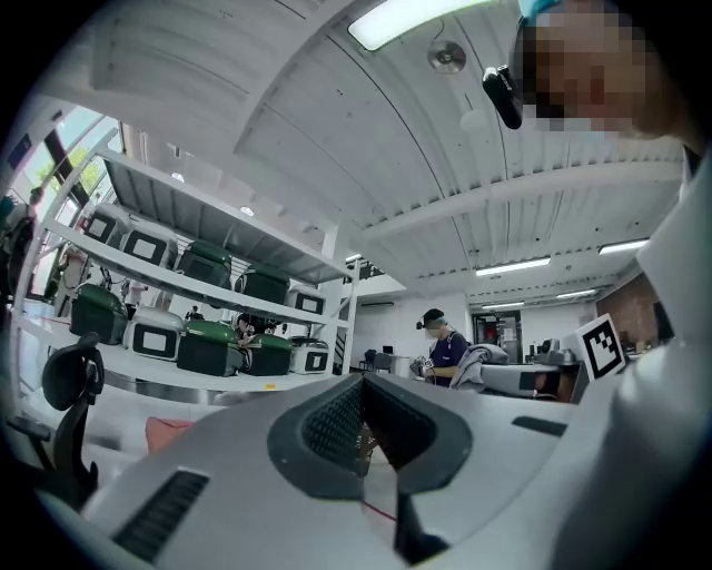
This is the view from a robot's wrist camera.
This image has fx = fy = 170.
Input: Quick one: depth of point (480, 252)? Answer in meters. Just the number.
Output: 2.43
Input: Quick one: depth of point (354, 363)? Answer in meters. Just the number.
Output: 4.95
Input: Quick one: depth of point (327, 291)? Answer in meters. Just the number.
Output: 1.73
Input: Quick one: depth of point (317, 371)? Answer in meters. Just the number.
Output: 1.16
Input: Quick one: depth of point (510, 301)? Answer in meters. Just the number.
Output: 3.67
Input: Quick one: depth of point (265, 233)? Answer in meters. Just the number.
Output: 0.87
